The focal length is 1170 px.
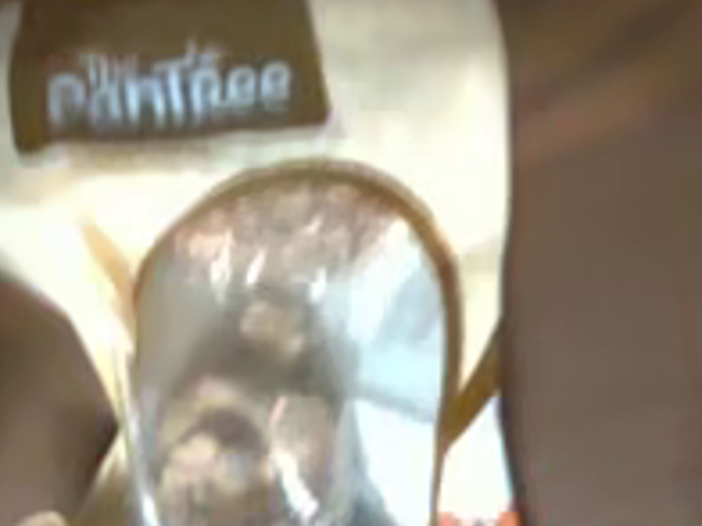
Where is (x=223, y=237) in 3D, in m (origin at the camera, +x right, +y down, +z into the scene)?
(-0.027, -0.005, 0.252)

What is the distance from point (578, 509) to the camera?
0.28m

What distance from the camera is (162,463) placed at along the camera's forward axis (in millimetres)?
251

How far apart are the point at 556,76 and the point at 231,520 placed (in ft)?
0.43

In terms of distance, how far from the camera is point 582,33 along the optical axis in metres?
0.29

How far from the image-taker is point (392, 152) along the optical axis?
26.6 centimetres

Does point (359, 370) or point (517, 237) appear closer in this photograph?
point (359, 370)

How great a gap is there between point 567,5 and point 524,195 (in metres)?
0.05

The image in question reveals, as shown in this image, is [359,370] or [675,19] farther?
[675,19]

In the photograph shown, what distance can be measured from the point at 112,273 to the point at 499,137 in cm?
9.5

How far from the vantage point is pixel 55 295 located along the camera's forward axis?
10.21 inches

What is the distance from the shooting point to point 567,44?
0.29 metres

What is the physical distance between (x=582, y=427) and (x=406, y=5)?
0.359 ft

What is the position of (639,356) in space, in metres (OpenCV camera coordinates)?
(0.070, 0.023, 0.277)

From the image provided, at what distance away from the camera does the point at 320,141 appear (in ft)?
0.86

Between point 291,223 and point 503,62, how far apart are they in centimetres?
7.0

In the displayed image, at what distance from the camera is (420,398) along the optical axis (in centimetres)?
26.4

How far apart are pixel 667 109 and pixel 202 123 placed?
112 mm

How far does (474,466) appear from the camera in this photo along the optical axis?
0.27m

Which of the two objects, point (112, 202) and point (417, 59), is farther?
point (417, 59)

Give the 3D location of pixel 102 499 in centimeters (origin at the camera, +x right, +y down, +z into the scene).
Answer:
(-5.8, 5.6, 27.6)
